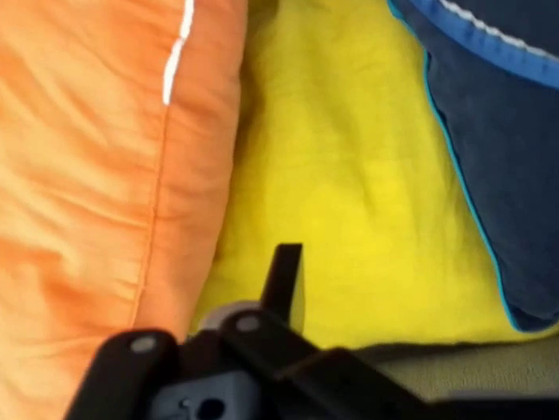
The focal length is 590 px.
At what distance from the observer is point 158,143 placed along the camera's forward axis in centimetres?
34.3

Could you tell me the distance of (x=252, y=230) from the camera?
1.446ft

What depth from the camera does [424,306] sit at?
1.465 ft

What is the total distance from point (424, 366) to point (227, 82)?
289mm

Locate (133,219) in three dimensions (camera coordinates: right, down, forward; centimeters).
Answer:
(-8.2, 0.5, 35.0)

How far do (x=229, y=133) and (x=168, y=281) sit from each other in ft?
0.322

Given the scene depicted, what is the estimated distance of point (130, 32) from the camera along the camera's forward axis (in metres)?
0.333

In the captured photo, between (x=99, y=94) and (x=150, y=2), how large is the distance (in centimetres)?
5.9

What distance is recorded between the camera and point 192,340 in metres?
0.122

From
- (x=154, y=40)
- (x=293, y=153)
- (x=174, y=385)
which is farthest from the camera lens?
(x=293, y=153)

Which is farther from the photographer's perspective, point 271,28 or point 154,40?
point 271,28

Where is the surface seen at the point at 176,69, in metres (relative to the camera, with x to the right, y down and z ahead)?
(-0.056, -0.079, 0.335)

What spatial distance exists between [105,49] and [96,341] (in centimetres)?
16.9

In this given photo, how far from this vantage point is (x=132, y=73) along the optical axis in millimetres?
336

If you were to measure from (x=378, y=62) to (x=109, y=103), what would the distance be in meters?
0.183

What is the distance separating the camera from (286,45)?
1.351 ft

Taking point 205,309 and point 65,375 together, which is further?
point 205,309

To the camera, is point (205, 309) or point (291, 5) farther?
point (205, 309)

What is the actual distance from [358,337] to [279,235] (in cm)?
11.3

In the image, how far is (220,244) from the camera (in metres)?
0.456

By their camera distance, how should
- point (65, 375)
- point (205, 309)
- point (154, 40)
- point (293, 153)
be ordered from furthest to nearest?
1. point (205, 309)
2. point (293, 153)
3. point (65, 375)
4. point (154, 40)

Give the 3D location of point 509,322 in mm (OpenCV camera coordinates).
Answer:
(183, 90, 452)

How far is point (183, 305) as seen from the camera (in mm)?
381
